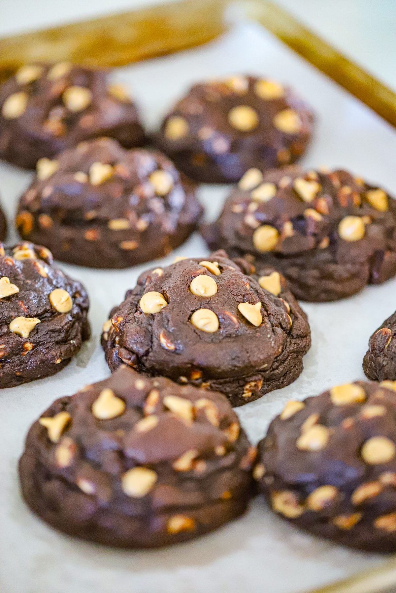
(1) How far back from the lens is the peanut butter chip at (347, 394)? (Unit: inches) Reply in plain English.
Solution: 12.4 inches or so.
(2) Along the viewing direction, how far away is the chocolate cookie at (137, 462)? (Unit: inches) Reply in plain English.
Solution: Close to 12.0 inches.
(3) Guess how far the point at (121, 401) is from the lens. (Unit: inches) Reply in plain English.
Solution: 12.6 inches, roughly.
